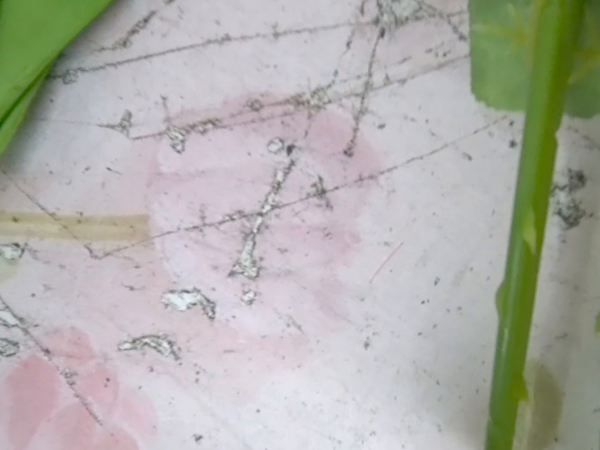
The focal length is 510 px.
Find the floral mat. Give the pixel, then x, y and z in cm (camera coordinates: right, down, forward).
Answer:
[243, 373], at (-1.5, 4.1, 15.4)

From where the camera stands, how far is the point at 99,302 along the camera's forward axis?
0.174 m

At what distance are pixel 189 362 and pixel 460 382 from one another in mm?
82

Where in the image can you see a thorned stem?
(515,294)

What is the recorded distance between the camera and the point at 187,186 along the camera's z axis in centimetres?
16.1

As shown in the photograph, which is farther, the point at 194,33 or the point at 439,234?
the point at 194,33

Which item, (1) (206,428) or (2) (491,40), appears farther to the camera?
(1) (206,428)

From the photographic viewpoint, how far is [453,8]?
12.7 centimetres

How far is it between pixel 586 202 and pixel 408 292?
5.0cm

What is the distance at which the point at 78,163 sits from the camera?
0.176m

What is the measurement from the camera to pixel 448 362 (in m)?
0.128

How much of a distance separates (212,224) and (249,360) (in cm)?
3.9

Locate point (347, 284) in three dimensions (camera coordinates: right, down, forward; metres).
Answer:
(0.014, 0.015, 0.140)

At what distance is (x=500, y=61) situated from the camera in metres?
0.111

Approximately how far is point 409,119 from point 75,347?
0.413 feet

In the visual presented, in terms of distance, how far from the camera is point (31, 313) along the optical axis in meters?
0.186

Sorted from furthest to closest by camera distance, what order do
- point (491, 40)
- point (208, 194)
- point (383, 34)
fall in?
point (208, 194)
point (383, 34)
point (491, 40)

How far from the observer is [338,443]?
142 millimetres

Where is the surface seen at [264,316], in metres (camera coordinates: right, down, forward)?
(-0.009, 0.025, 0.151)
